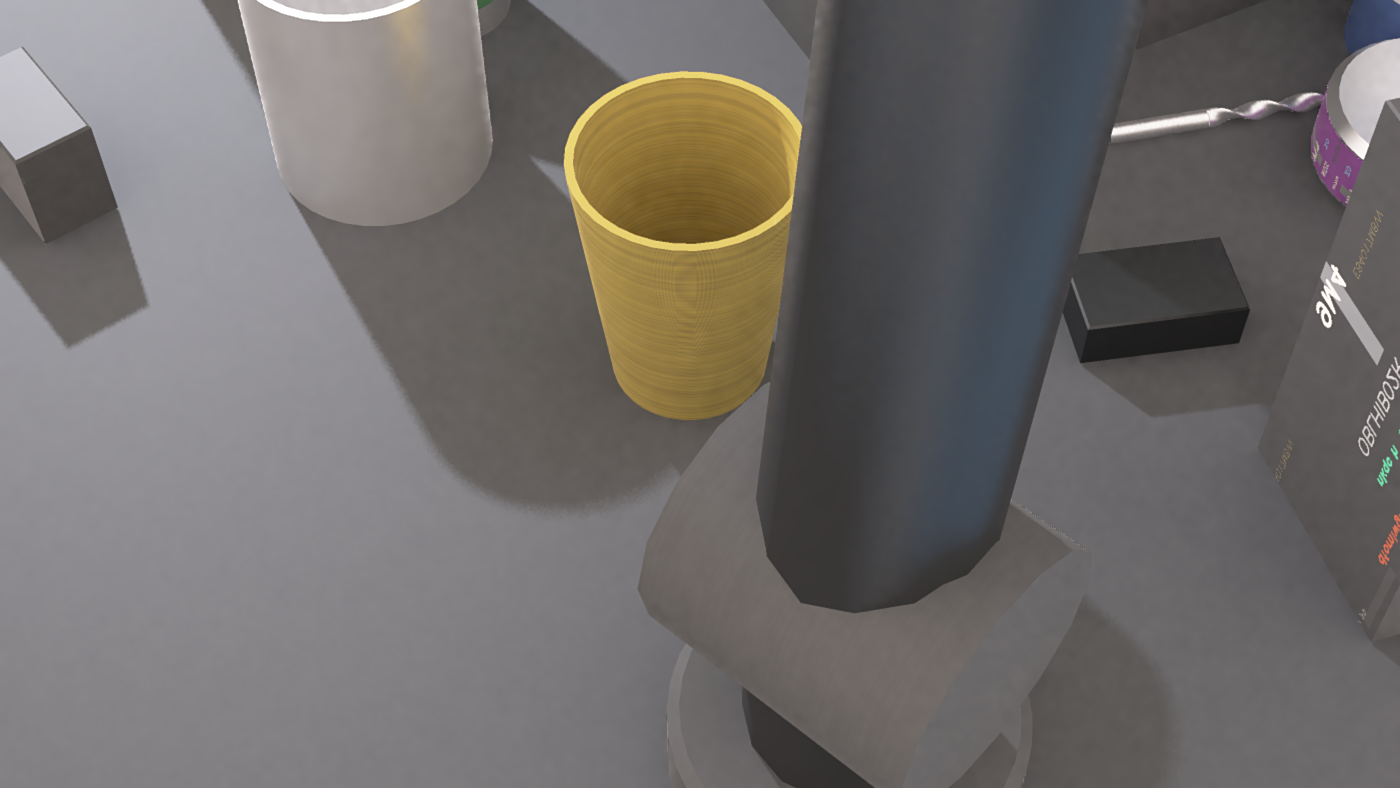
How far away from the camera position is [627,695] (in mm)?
677

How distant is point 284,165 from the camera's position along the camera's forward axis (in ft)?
2.632

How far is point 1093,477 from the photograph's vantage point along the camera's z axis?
730 mm

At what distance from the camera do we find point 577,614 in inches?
27.40

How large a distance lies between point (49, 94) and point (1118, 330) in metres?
0.416

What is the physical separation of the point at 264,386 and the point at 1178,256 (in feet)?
1.133

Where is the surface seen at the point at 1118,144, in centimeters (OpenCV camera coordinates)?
(17.1, -10.2, 83.1)

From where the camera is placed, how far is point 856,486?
0.496 metres

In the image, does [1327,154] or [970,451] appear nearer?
[970,451]

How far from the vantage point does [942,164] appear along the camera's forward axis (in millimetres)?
414

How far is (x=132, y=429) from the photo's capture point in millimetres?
744

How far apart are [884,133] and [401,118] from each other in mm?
381

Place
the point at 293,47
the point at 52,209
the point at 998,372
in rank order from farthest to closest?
the point at 52,209
the point at 293,47
the point at 998,372

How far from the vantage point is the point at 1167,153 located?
2.717ft

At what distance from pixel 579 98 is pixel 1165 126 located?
0.241m

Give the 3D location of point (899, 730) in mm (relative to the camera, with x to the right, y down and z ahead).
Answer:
(52, 87, 528)

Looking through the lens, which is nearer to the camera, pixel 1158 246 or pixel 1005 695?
pixel 1005 695
